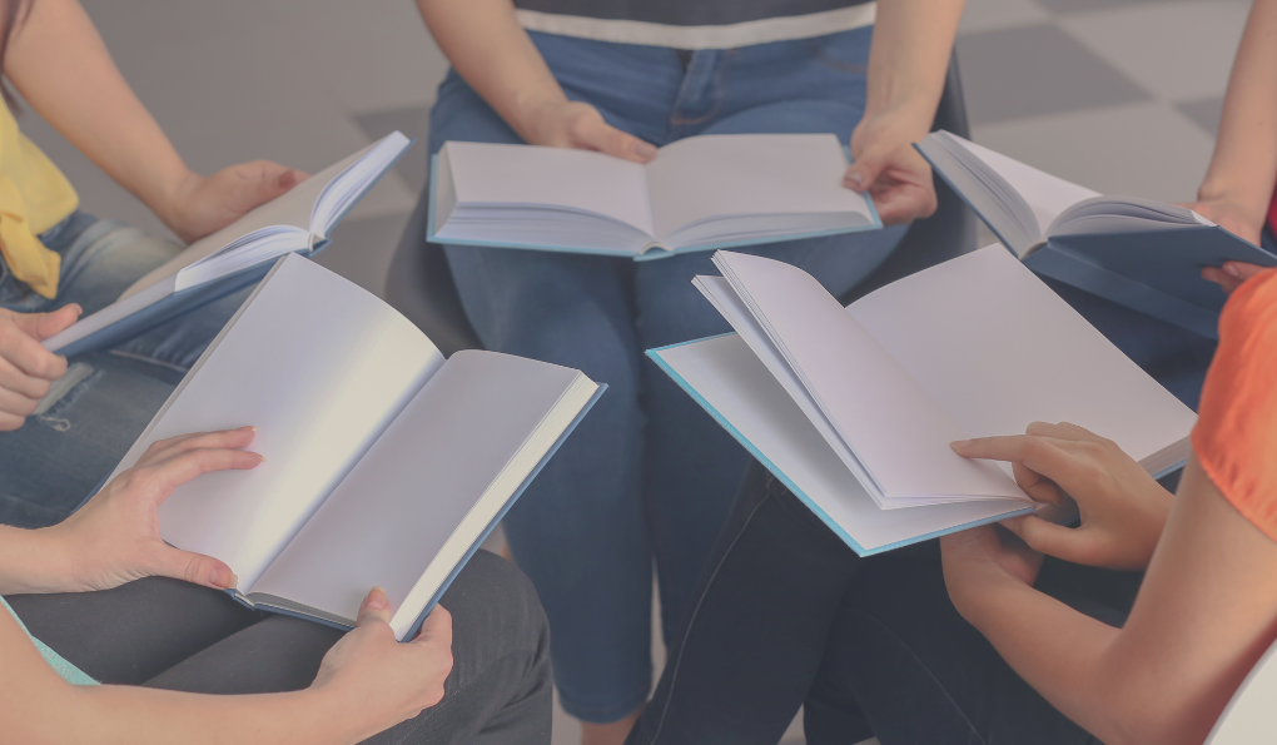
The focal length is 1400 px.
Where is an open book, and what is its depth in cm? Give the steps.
Pixel: (912, 387)
Edge pixels: (647, 353), (1196, 418)
Size in pixels = sqrt((1196 - 647)**2 + (418 - 353)**2) = 553 px
Actual size ~ 29.0 cm
Depth = focal length * actual size / size in pixels = 1400 * 29.0 / 553 = 73.4 cm
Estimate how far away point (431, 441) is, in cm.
75.3
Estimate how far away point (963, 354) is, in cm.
79.2
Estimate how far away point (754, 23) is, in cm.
110.6
